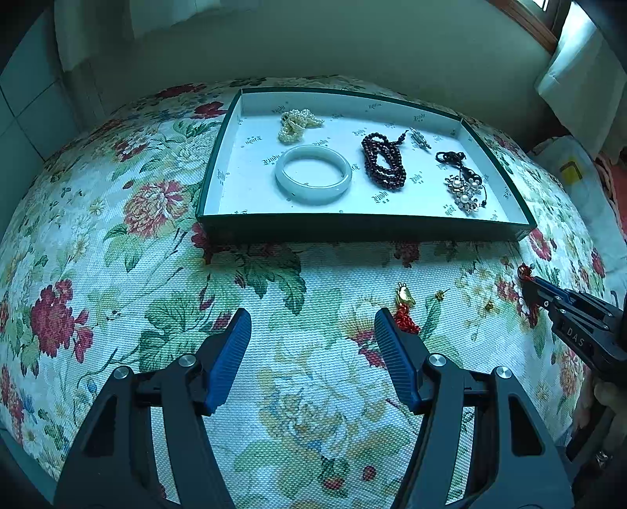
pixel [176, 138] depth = 24 cm
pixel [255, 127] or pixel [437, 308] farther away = Pixel [255, 127]
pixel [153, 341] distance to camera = 13 cm
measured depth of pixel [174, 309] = 14 cm
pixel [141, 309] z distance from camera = 14 cm
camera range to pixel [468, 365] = 14 cm
